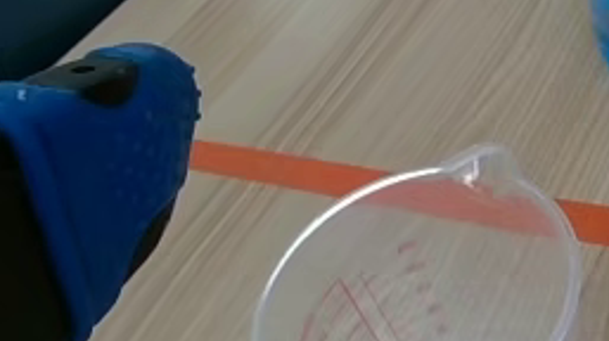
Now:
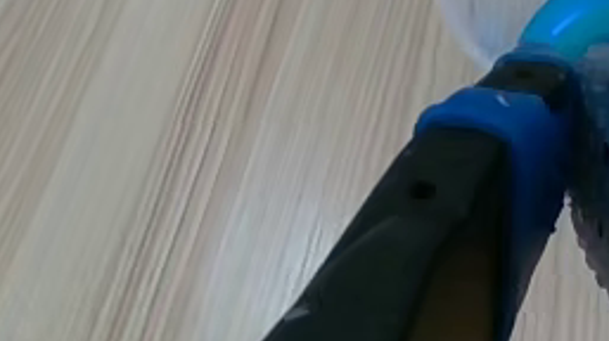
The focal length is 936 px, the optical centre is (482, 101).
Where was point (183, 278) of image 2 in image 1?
[341, 104]
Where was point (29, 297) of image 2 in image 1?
[236, 104]
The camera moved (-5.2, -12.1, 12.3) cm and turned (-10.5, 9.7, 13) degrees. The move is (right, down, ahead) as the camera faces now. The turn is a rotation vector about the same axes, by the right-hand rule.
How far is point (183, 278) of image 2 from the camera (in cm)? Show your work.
In image 1: (341, 104)
Lens distortion: small
Without the rotation = (341, 104) rotated by (10.5, -9.7, -13) degrees = (155, -19)
Shift in y = -19 - 278 = -297 px
Pixels from centre = -19 - 101 = -120 px
Depth = (focal length × move down - pixels from centre × move ahead) / shift = (936 × (-12.1) - (-120) × 12.3) / (-297) = (-11325.6 - (-1476)) / (-297) = -9849.6 / (-297) = 33.2 cm
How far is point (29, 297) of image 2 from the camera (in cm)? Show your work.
In image 1: (236, 104)
Lens distortion: small
Without the rotation = (236, 104) rotated by (10.5, -9.7, -13) degrees = (41, 5)
Shift in y = 5 - 297 = -292 px
Pixels from centre = 5 - 101 = -96 px
Depth = (focal length × move down - pixels from centre × move ahead) / shift = (936 × (-12.1) - (-96) × 12.3) / (-292) = (-11325.6 - (-1180.8)) / (-292) = -10144.8 / (-292) = 34.7 cm
